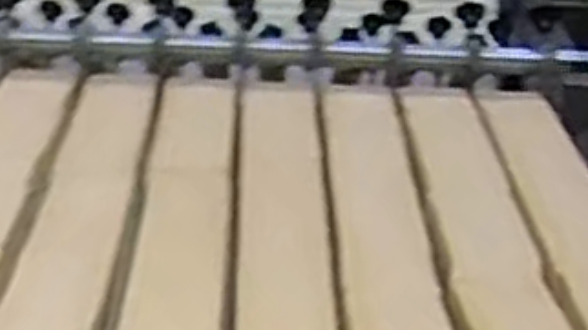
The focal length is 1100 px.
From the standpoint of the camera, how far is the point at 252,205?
0.990 metres

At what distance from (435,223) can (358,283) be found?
0.131 meters

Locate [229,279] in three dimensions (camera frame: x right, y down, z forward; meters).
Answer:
(-0.051, 0.092, 0.881)

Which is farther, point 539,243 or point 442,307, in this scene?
point 539,243

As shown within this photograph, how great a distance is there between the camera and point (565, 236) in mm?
955

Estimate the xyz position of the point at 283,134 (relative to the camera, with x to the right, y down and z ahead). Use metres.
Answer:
(-0.010, -0.031, 1.115)

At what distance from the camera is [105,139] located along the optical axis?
1.073 metres

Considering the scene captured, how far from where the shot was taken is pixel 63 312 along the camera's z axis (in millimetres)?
863

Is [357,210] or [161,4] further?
[161,4]

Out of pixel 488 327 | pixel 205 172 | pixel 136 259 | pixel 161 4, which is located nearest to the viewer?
pixel 488 327

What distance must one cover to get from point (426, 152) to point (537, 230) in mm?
157

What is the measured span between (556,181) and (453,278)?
7.84 inches

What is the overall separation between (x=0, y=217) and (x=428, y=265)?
1.224 feet

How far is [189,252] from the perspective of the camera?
91.6 cm

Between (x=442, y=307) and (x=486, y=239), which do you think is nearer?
(x=442, y=307)

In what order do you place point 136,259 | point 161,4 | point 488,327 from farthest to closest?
point 161,4, point 136,259, point 488,327

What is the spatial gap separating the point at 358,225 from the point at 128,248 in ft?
0.641

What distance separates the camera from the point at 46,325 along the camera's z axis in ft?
2.807

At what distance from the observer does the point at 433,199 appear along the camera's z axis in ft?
3.308

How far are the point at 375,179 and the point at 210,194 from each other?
151 mm

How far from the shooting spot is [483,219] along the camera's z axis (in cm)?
96.6

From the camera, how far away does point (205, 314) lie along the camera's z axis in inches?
33.18

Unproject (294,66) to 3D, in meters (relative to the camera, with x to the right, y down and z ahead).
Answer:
(0.001, -0.130, 1.459)
